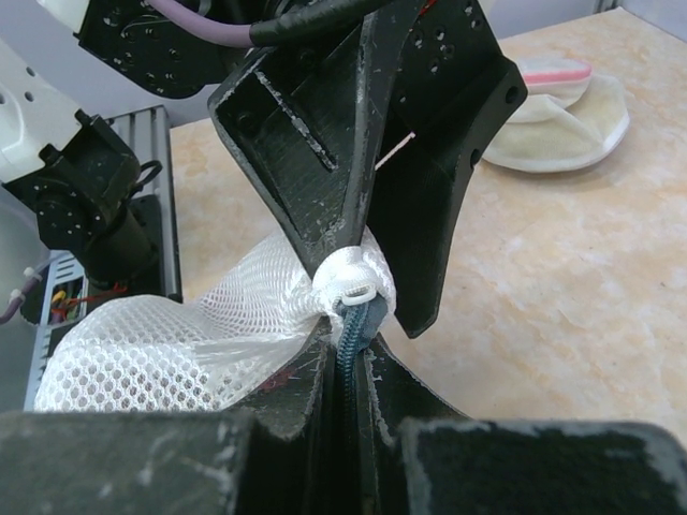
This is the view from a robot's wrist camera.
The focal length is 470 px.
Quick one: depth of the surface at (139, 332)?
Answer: about 15.3 cm
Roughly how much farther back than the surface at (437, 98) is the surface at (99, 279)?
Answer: about 24.7 cm
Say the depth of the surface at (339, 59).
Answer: about 15.1 cm
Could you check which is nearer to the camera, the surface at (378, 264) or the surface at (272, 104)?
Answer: the surface at (378, 264)
